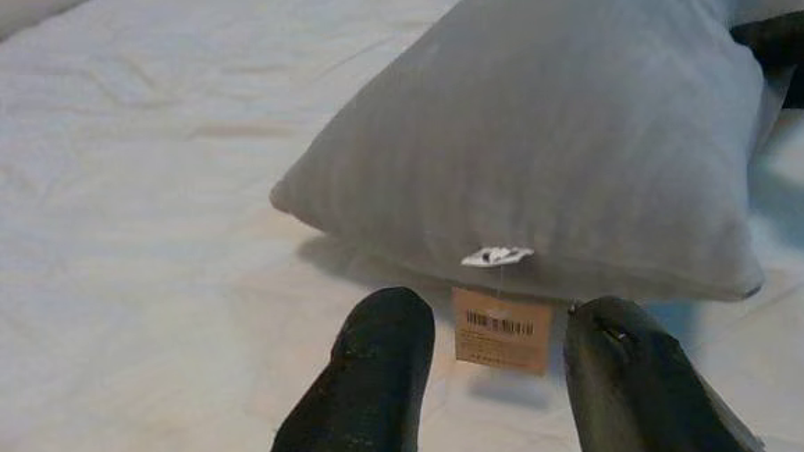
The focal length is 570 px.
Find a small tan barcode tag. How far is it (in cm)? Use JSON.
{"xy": [504, 330], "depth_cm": 25.6}
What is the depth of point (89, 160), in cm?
53.2
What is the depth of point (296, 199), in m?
0.327
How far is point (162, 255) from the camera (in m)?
0.417
